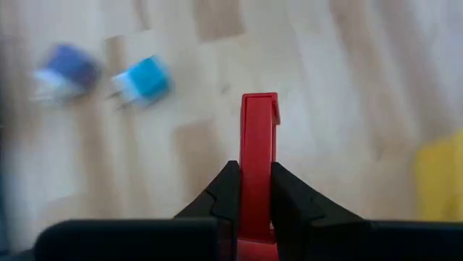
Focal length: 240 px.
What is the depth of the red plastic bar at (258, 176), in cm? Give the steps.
True size ≈ 5.9 cm
Edges: (256, 241), (261, 93)
Size in pixels = √((261 − 256)² + (241 − 93)²) = 148 px
Depth = focal length × true size / size in pixels = 240 × 5.9 / 148 = 9.6 cm
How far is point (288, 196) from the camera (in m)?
0.07
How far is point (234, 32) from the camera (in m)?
0.23
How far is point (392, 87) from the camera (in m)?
0.22
